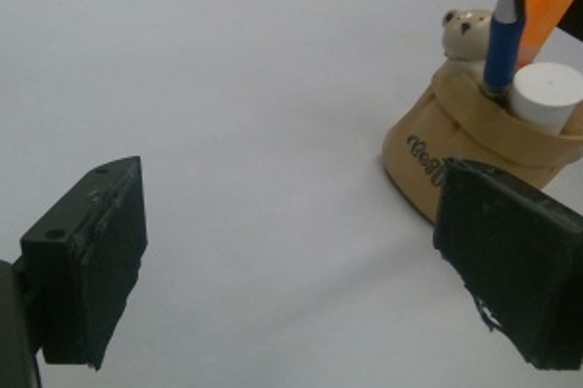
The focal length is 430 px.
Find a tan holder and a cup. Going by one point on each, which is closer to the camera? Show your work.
Tan holder: pixel (455, 125), depth ≈ 20.5 cm
Cup: pixel (550, 86), depth ≈ 17.4 cm
Compare the depths: 17.4 < 20.5
Answer: cup
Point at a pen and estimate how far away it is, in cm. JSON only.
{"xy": [509, 10], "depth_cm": 15.4}
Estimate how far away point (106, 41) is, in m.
0.304
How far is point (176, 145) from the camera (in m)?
0.243
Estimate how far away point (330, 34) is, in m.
0.383
